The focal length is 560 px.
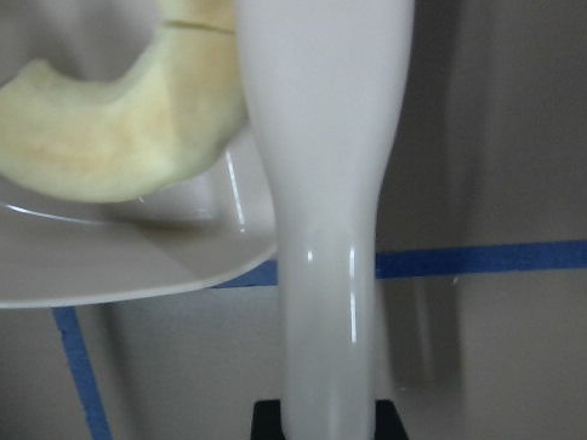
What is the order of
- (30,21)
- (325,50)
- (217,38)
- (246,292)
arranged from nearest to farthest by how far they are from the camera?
(325,50), (217,38), (30,21), (246,292)

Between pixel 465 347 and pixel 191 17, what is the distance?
0.467 feet

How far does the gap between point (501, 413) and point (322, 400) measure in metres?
0.112

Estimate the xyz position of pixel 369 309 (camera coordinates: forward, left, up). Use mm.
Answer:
(127, -17, -20)

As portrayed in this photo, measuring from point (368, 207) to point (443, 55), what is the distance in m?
0.069

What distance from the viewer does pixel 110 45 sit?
0.178 meters

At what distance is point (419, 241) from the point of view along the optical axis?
0.189m

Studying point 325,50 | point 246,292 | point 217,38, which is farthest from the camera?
point 246,292

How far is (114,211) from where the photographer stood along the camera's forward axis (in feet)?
0.654

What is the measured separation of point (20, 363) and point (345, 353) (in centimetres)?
17.0

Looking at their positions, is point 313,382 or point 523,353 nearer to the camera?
point 313,382

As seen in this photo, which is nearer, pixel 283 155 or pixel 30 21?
pixel 283 155

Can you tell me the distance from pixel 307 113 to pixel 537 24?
0.085 meters

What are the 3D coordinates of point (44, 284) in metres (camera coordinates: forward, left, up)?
(0.189, 0.085, -0.022)

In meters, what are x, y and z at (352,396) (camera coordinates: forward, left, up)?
(0.127, -0.013, -0.040)

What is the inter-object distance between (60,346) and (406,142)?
0.524ft

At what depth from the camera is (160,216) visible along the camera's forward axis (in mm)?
197

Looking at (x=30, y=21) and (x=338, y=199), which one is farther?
(x=30, y=21)

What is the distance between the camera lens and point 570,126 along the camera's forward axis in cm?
17.0

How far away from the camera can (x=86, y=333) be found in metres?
0.224

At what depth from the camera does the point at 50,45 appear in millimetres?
181

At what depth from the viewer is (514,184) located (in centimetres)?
17.8

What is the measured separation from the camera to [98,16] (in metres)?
0.176
